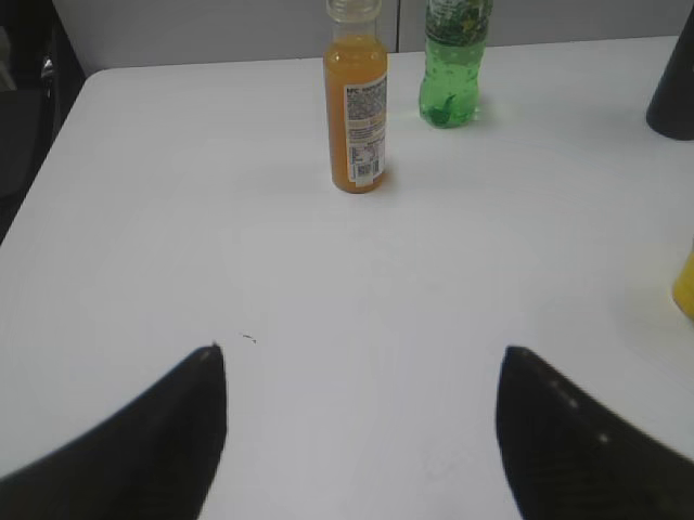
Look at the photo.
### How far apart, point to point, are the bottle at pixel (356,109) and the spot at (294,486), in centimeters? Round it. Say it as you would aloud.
twenty-eight centimetres

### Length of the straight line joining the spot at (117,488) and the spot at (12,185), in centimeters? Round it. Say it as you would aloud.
sixty-three centimetres

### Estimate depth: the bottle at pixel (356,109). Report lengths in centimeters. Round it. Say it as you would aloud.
forty-three centimetres

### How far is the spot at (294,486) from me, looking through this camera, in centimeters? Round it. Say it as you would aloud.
thirty-three centimetres

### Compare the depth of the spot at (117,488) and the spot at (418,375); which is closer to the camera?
the spot at (117,488)

